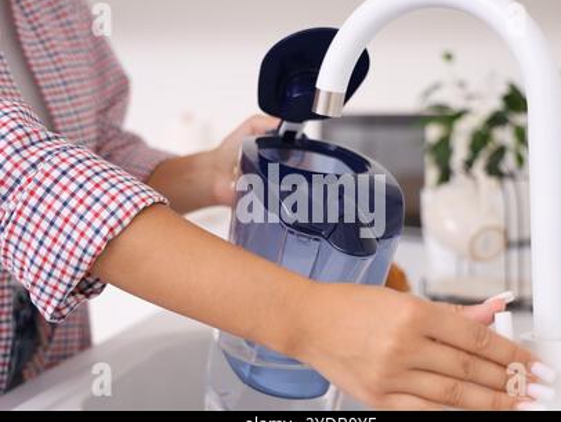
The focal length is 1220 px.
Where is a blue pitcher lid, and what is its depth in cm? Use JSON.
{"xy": [300, 75], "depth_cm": 105.3}
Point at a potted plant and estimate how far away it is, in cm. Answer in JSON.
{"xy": [470, 163], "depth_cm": 196.8}
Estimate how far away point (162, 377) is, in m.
1.363
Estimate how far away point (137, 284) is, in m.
0.892
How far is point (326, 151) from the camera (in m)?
1.124
